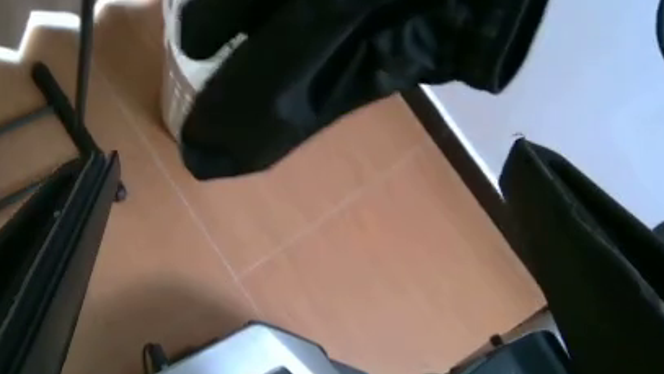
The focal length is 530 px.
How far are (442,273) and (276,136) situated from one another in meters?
1.198

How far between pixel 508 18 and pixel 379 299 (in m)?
1.177

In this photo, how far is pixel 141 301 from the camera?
1.192m

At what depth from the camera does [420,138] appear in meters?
1.767

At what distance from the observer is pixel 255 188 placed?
1.429 metres

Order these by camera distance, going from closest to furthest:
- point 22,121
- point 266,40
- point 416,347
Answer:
point 266,40
point 22,121
point 416,347

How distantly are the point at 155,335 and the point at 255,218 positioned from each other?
15.35 inches

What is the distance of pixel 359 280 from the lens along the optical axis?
1478 millimetres

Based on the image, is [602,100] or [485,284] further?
[485,284]

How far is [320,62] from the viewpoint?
43.9 centimetres

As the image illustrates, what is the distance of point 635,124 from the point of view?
4.420 feet

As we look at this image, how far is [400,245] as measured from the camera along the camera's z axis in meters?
1.580

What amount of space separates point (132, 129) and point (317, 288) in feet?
2.063

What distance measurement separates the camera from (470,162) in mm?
1740

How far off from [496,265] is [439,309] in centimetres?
27.6

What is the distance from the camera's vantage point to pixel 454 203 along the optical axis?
173.5 centimetres

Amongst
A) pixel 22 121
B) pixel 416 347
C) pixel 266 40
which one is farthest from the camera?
pixel 416 347

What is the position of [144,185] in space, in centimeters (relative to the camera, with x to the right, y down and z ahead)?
(-46.7, -0.4, 128.8)

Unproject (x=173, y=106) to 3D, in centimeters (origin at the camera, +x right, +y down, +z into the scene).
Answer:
(-37.1, -18.8, 122.0)

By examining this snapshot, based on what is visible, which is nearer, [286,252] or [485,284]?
[286,252]

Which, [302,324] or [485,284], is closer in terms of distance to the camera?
[302,324]

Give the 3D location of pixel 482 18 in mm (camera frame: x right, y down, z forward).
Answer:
(104, -118, 389)
